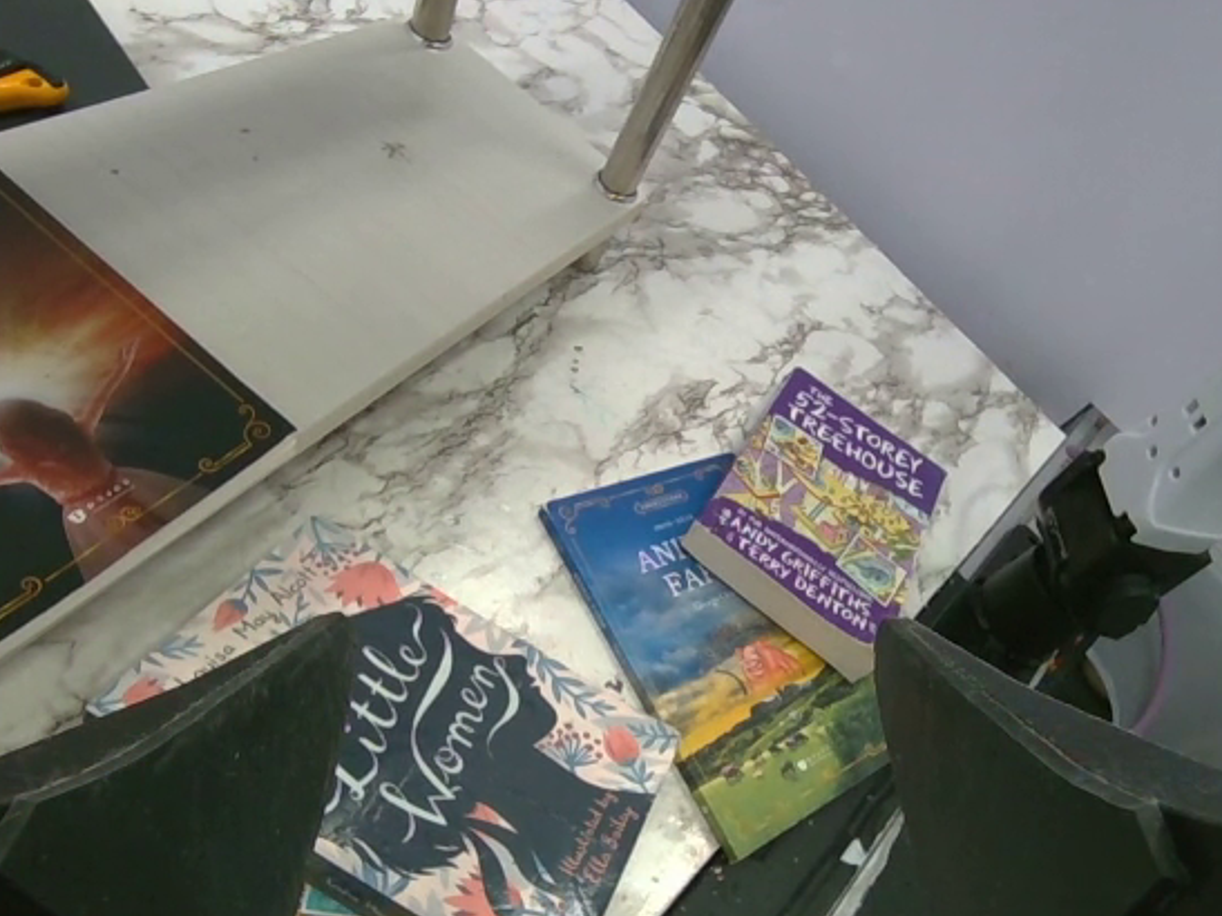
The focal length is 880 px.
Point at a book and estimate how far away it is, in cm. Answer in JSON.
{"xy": [776, 729], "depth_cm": 46.8}
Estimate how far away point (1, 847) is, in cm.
6.8
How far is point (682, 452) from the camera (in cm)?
56.0
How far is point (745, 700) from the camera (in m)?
0.47
